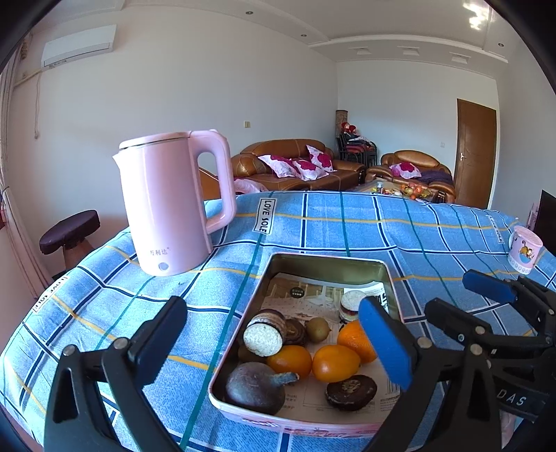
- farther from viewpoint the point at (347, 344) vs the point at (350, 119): the point at (350, 119)
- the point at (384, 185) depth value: 194 centimeters
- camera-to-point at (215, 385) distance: 12 centimeters
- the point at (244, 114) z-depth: 241 centimeters
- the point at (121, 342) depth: 6 centimeters
